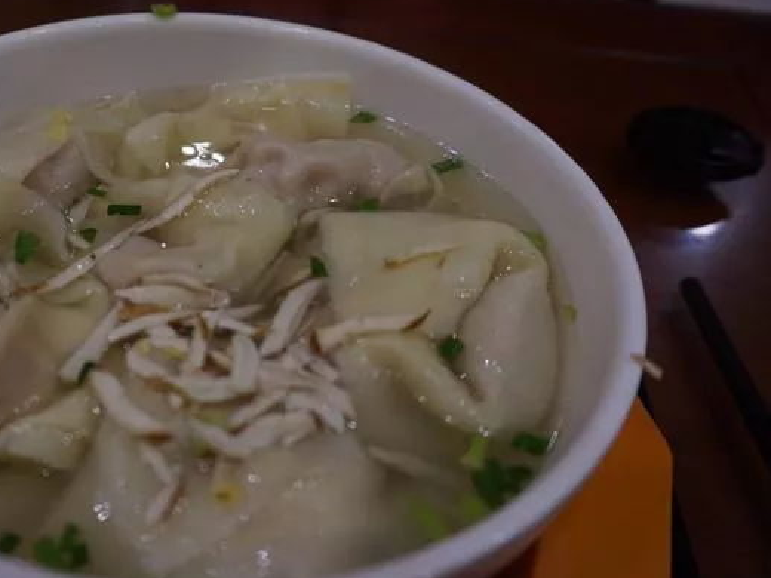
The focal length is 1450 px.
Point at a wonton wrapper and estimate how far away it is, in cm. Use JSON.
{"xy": [236, 538], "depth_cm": 28.5}
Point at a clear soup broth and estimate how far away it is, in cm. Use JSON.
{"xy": [199, 337], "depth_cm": 31.3}
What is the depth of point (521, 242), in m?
0.340
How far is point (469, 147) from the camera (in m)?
0.372
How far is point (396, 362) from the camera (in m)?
0.321
